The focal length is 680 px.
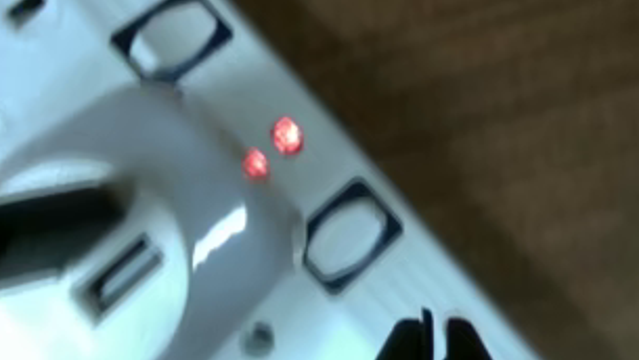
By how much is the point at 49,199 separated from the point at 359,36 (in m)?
0.079

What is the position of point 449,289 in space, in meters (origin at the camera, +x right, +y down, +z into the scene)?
(0.028, 0.023, 0.143)

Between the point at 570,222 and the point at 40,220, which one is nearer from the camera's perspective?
the point at 40,220

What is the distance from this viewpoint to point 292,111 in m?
0.145

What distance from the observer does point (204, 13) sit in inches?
5.70

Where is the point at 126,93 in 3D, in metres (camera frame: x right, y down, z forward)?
(-0.033, -0.015, 0.124)

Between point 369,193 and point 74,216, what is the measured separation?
0.059 meters

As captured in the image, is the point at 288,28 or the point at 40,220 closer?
the point at 40,220

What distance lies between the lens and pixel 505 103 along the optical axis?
0.508 feet

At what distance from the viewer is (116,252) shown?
4.34 inches

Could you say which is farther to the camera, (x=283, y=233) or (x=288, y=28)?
(x=288, y=28)

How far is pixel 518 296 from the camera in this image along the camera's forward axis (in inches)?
6.25

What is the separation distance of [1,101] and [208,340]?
0.068m

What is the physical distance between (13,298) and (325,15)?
0.283 feet

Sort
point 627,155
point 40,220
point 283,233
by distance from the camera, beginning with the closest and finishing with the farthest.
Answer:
point 40,220 → point 283,233 → point 627,155

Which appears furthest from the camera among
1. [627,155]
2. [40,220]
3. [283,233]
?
[627,155]

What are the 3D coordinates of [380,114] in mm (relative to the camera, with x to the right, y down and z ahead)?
(15, -16, 160)

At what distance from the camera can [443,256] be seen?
14.5 centimetres

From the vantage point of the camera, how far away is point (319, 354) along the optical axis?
0.460ft

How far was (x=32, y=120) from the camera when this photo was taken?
5.73 inches

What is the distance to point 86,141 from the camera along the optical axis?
0.116 metres

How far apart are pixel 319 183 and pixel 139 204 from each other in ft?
0.140

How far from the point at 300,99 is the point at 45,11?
0.053 m
